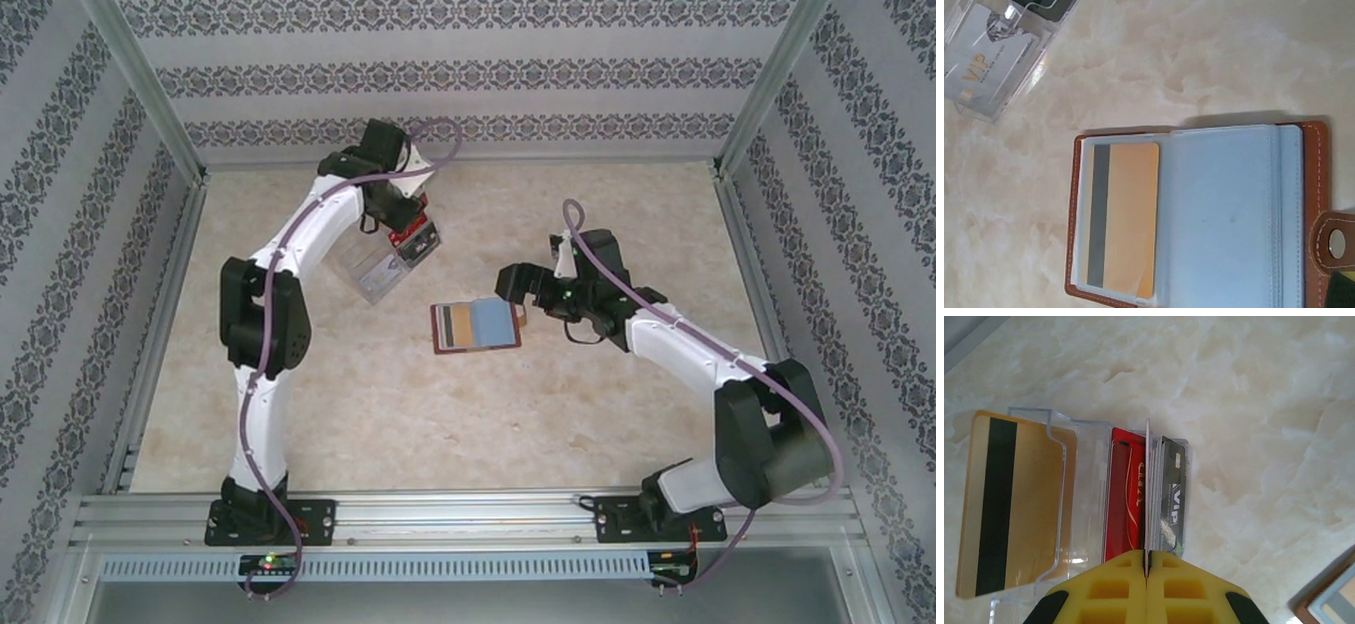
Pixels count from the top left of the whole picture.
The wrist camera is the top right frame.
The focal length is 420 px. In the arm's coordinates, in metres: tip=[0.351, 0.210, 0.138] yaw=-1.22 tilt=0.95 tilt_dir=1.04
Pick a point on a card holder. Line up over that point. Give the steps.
Card holder: at (1218, 232)
Where the gripper would land: (1304, 262)
Error right in the picture ≈ -0.039 m
Error up in the picture ≈ 0.013 m
Picture right, in the arm's axes = (cos(yaw), sin(yaw)) = (cos(-1.22), sin(-1.22)) = (0.344, -0.939)
Picture up, in the arm's axes = (-sin(yaw), cos(yaw)) = (0.939, 0.344)
Move = error right × picture right + error up × picture up = -0.039 × (0.344, -0.939) + 0.013 × (0.939, 0.344) = (-0.001, 0.041) m
New position = tip + move = (0.351, 0.210) + (-0.001, 0.041) = (0.350, 0.251) m
Distance to move = √((-0.001)² + 0.041²) = 0.041 m
Lined up before the move (within 0.02 m)? 0.041 ≥ 0.02, so no
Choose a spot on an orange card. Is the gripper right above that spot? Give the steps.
Orange card: at (1123, 218)
Where the gripper would land: (1304, 262)
Error right in the picture ≈ -0.099 m
Error up in the picture ≈ 0.021 m
Picture right, in the arm's axes = (cos(yaw), sin(yaw)) = (cos(-1.22), sin(-1.22)) = (0.344, -0.939)
Picture up, in the arm's axes = (-sin(yaw), cos(yaw)) = (0.939, 0.344)
Move = error right × picture right + error up × picture up = -0.099 × (0.344, -0.939) + 0.021 × (0.939, 0.344) = (-0.014, 0.100) m
New position = tip + move = (0.351, 0.210) + (-0.014, 0.100) = (0.337, 0.310) m
Distance to move = √((-0.014)² + 0.100²) = 0.101 m
Lined up (within 0.02 m)? 0.101 ≥ 0.02, so no
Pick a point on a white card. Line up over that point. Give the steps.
White card: at (987, 57)
Where the gripper would land: (1304, 262)
Error right in the picture ≈ -0.219 m
Error up in the picture ≈ 0.147 m
Picture right, in the arm's axes = (cos(yaw), sin(yaw)) = (cos(-1.22), sin(-1.22)) = (0.344, -0.939)
Picture up, in the arm's axes = (-sin(yaw), cos(yaw)) = (0.939, 0.344)
Move = error right × picture right + error up × picture up = -0.219 × (0.344, -0.939) + 0.147 × (0.939, 0.344) = (0.063, 0.256) m
New position = tip + move = (0.351, 0.210) + (0.063, 0.256) = (0.414, 0.466) m
Distance to move = √(0.063² + 0.256²) = 0.264 m
Lined up before the move (within 0.02 m)? 0.264 ≥ 0.02, so no
